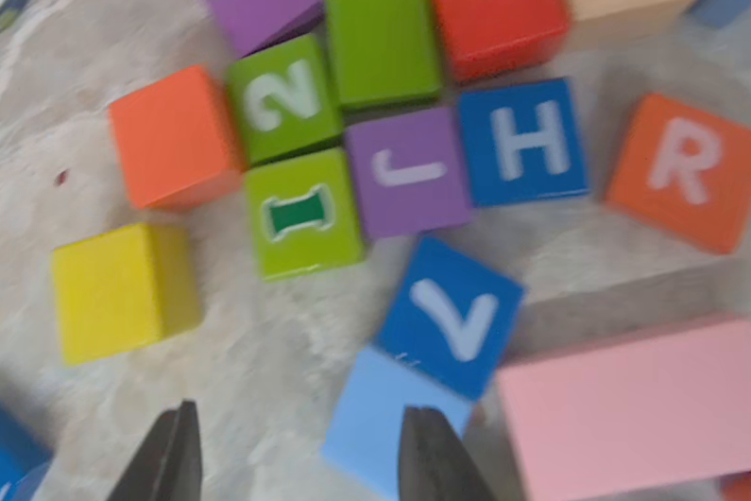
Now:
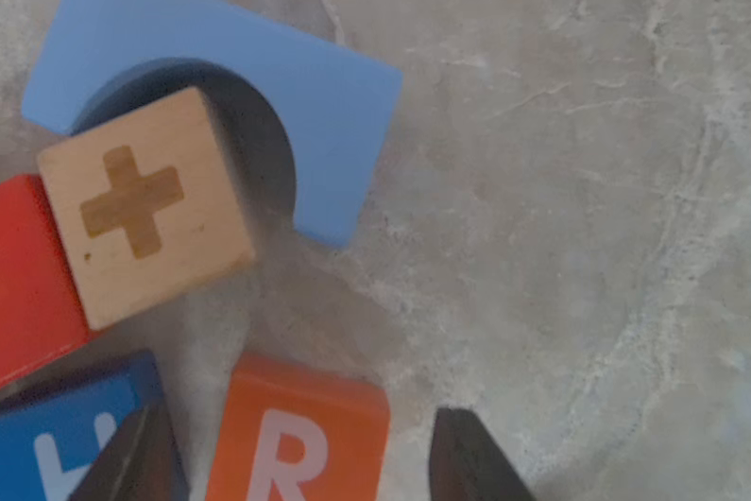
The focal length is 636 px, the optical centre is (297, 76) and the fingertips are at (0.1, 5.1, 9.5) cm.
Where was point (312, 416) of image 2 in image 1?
[711, 128]
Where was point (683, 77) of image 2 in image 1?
out of view
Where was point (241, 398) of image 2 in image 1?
[650, 110]
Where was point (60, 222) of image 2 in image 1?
out of view
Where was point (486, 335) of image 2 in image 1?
out of view
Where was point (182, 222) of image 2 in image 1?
out of view
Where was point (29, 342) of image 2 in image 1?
[530, 23]
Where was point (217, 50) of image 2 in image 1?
out of view
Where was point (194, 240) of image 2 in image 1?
out of view
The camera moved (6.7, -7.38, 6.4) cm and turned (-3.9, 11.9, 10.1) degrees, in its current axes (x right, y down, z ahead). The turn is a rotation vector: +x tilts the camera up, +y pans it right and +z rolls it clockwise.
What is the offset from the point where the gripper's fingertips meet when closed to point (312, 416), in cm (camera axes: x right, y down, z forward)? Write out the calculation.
In image 1: (711, 128)
Lens distortion: small
With the camera's turn undone = (711, 128) rotated by (3.9, -11.9, -10.1) degrees = (543, 27)
Parallax in y = 27 - 416 = -389 px
Pixels from centre = 27 - 76 = -49 px
Depth = (focal length * move down - pixels from centre * move ahead) / parallax = (636 * (-7.38) - (-49) * 6.4) / (-389) = (-4693.68 - (-313.6)) / (-389) = -4380.08 / (-389) = 11.3 cm
Right of the camera ≈ 0.3 cm
Down from the camera ≈ 5.6 cm
From the fingertips = (right, down, depth) - fingertips = (0.3, 5.6, 11.3) - (0.1, 5.1, 9.5) = (0.2, 0.5, 1.8) cm
Would closing now pinch that exact spot? maybe
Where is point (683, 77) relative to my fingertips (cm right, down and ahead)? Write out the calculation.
In image 1: out of view, so can't triangulate
Depth by eye ≈ 13.6 cm
Right of the camera = (x - centre x) * depth / focal length = (683 - 297) * 13.6 / 636 = 8.3 cm
Down from the camera = (y - centre y) * depth / focal length = (77 - 76) * 13.6 / 636 = 0.0 cm
From the fingertips = (right, down, depth) - fingertips = (8.3, 0.0, 13.6) - (0.1, 5.1, 9.5) = (8.2, -5.1, 4.1) cm
Would closing now pinch that exact spot? no
